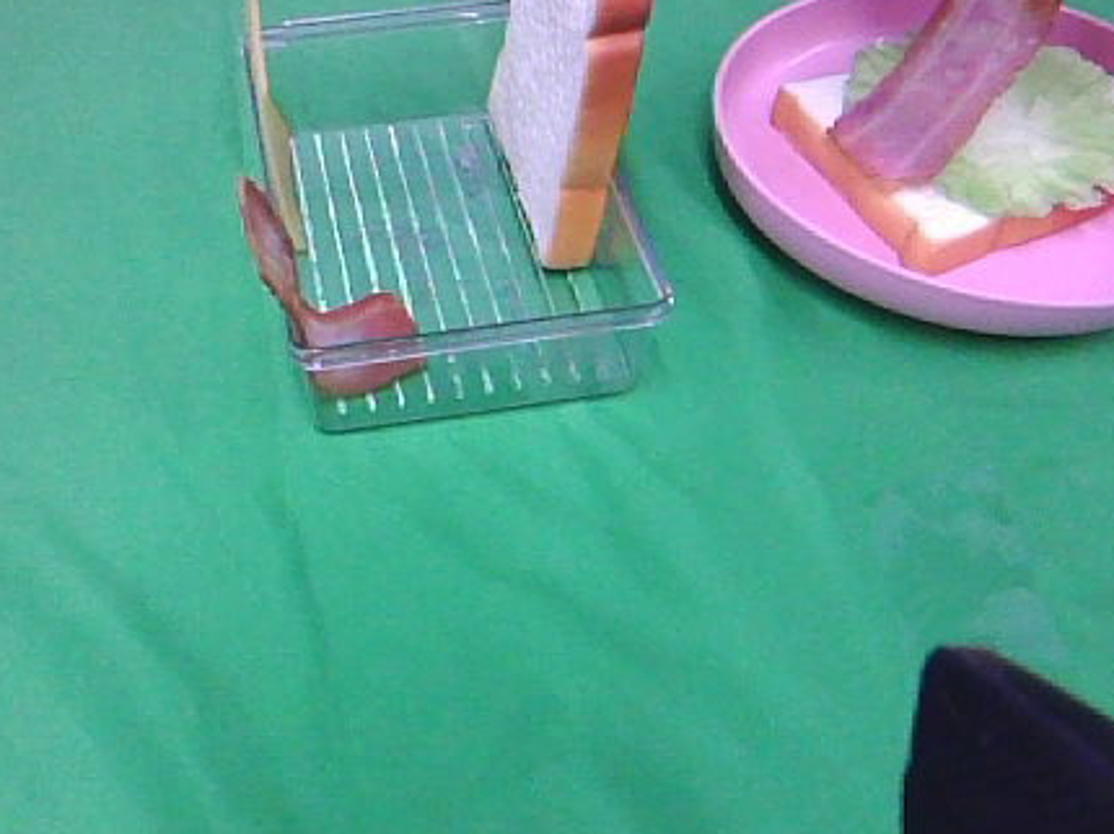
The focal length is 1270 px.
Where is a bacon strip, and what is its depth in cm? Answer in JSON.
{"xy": [985, 32], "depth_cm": 47.7}
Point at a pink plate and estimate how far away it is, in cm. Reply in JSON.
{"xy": [1112, 270], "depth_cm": 50.6}
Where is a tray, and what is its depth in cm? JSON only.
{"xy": [369, 141], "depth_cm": 57.2}
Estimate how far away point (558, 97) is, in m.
0.475
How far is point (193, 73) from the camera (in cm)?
60.5
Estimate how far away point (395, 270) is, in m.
0.518
